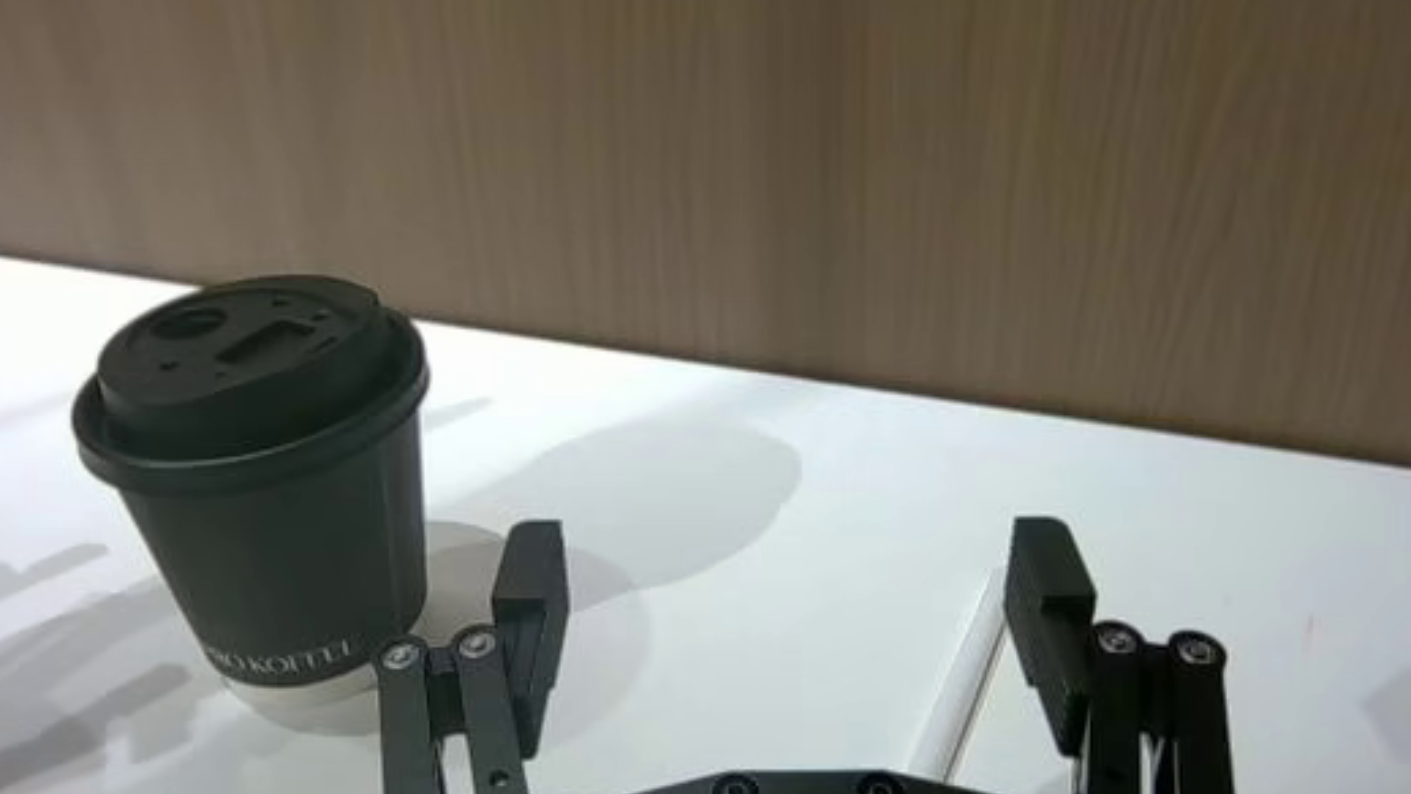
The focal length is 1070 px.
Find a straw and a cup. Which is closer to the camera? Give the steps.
Straw: pixel (961, 686), depth: about 31.3 cm
Cup: pixel (267, 477), depth: about 25.5 cm
Compare the depths: 25.5 < 31.3
Closer to the camera: cup
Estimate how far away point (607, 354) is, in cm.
48.8
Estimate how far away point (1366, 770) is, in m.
0.288
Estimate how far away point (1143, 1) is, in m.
0.349
